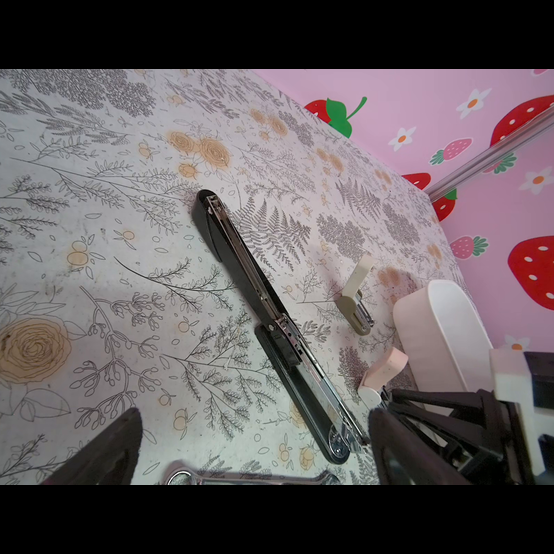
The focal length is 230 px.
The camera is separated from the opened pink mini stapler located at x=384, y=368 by 0.256m.
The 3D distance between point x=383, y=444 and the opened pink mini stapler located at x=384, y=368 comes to 0.191m.
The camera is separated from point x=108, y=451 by 0.067m.
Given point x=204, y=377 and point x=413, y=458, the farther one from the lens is point x=204, y=377.
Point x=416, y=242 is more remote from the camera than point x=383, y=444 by 0.505m.
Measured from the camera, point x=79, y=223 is 0.177m away.
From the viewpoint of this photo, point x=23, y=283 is 0.143m away.
